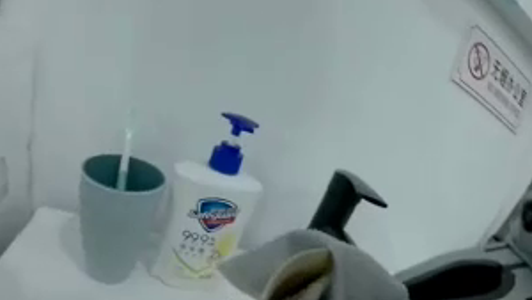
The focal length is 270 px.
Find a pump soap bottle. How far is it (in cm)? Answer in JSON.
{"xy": [213, 199], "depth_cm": 24.9}
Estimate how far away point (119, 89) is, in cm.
31.9
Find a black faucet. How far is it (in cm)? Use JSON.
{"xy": [346, 189], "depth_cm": 28.8}
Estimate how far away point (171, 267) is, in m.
0.28
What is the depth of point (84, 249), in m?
0.24
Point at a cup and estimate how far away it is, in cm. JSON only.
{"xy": [117, 221], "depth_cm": 22.2}
